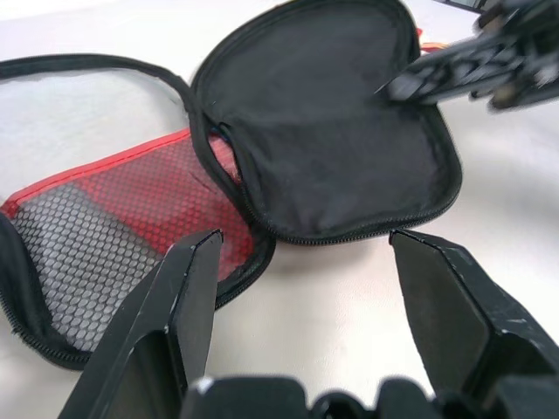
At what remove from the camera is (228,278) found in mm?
166

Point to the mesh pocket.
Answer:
[105, 235]

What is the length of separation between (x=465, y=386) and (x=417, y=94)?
0.153 metres

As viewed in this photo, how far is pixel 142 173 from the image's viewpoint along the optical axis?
20.6 centimetres

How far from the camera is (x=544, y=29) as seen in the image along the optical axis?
15.2 centimetres

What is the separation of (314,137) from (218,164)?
5.9cm

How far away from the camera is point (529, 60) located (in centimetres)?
16.2

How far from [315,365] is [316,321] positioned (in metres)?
0.021

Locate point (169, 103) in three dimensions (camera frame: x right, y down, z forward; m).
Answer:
(-0.092, -0.090, 0.285)

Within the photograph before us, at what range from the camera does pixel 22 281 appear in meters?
0.151

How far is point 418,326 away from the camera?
8.7 cm

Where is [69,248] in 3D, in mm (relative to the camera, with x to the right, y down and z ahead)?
(-103, 18, 166)

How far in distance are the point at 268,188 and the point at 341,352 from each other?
8.9 cm

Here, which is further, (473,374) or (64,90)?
(64,90)

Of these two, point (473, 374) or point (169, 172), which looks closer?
point (473, 374)

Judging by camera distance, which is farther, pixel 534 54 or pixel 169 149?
pixel 169 149

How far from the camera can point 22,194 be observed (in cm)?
18.7

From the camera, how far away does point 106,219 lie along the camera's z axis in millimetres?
179
